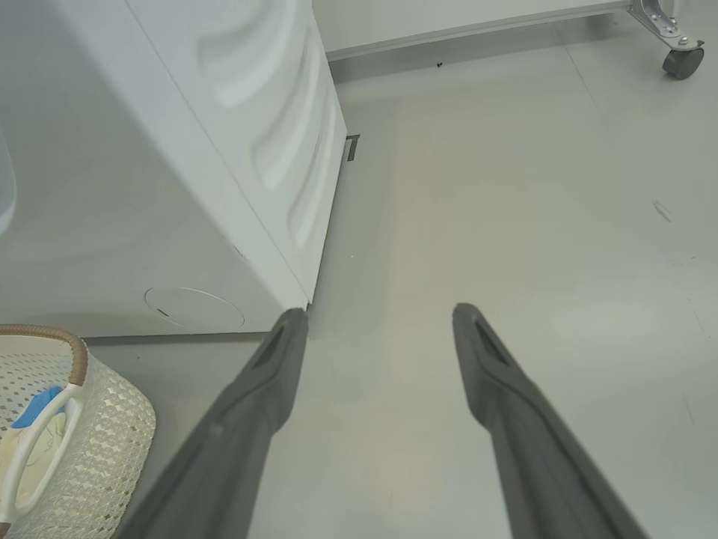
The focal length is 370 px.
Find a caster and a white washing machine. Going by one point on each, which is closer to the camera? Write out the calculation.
Caster: at (682, 61), depth ≈ 63.6 cm
White washing machine: at (123, 143), depth ≈ 24.0 cm
Depths: 24.0 < 63.6
Answer: white washing machine
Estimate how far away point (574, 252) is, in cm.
48.7
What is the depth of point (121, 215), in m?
0.300
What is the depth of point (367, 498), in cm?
35.6
